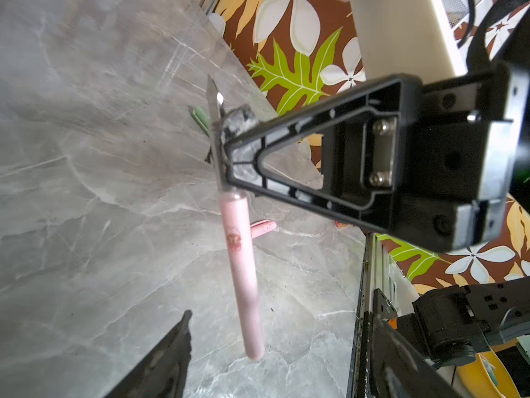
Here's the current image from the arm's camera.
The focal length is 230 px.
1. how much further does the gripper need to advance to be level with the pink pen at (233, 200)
0.022 m
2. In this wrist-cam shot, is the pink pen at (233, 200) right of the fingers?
no
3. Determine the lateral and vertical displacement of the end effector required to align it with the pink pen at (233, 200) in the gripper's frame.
left: 0.018 m; up: 0.048 m
